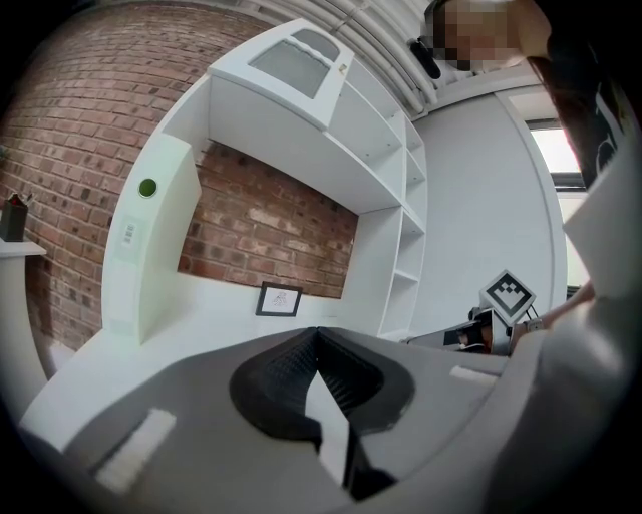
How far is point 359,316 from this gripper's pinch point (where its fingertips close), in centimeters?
53.0

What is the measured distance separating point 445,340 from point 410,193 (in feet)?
2.944

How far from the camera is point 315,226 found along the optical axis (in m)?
0.686

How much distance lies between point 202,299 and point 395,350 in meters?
0.501

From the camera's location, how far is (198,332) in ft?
0.795

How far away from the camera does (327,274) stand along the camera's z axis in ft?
2.433

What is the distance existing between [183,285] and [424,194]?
1.164 meters

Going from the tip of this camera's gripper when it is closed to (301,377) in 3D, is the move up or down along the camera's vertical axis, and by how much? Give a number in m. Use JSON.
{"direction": "down", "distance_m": 0.027}

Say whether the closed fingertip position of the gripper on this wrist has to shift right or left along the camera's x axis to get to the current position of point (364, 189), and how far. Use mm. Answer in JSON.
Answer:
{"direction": "right", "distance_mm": 159}

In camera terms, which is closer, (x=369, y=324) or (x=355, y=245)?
(x=369, y=324)

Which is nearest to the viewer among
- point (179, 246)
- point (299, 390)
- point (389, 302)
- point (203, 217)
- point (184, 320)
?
point (299, 390)

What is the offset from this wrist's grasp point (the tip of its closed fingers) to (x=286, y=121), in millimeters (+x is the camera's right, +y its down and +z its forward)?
(-86, -375, 183)

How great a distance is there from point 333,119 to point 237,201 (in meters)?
0.543

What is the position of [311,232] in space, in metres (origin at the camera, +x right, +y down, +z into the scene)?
(-0.033, -0.101, 0.676)

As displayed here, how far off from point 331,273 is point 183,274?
0.613 meters

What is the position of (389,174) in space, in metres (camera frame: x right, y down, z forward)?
(0.325, -0.369, 0.608)

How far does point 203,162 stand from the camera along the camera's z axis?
406 mm

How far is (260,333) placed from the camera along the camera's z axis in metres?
0.339

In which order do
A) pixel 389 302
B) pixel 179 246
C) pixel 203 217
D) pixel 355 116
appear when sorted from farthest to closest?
pixel 389 302, pixel 355 116, pixel 203 217, pixel 179 246

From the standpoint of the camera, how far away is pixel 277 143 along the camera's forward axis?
370mm

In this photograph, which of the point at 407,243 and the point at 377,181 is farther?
the point at 407,243

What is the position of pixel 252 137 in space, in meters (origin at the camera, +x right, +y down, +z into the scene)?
(-0.192, -0.341, 0.352)

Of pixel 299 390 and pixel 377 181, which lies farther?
pixel 377 181

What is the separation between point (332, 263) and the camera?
2.482 ft

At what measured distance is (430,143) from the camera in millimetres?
1044

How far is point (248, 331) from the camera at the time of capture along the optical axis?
1.080ft

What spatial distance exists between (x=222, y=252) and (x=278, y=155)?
0.377 meters
